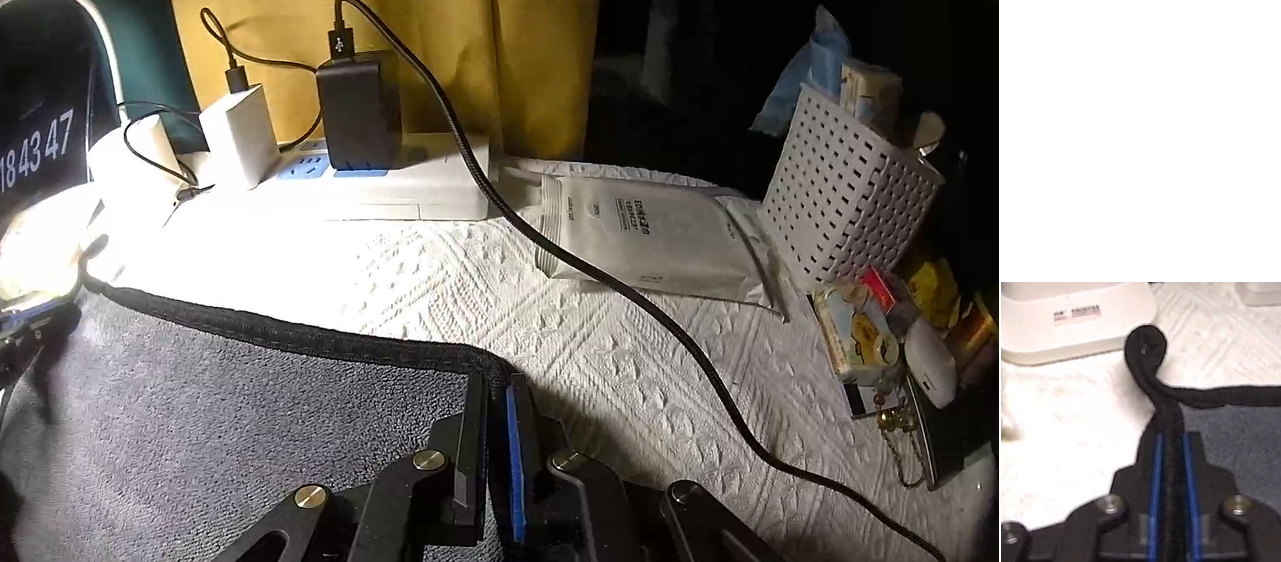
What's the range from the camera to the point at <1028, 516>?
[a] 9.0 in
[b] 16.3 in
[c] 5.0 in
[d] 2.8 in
c
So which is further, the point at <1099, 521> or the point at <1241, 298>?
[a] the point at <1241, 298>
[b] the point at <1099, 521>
a
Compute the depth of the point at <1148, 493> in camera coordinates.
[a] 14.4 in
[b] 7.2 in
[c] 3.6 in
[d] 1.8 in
c
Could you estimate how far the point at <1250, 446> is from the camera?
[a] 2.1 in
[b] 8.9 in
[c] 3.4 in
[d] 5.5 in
d
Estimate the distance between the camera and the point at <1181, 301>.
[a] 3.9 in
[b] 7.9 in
b
